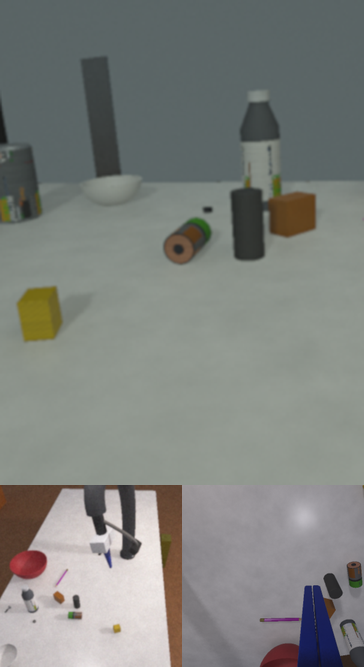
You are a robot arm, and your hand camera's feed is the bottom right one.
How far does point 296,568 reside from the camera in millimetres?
365

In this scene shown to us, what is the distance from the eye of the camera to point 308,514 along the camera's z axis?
0.951 feet

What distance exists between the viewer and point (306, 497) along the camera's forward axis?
0.895 ft

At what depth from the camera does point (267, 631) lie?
51.2 centimetres
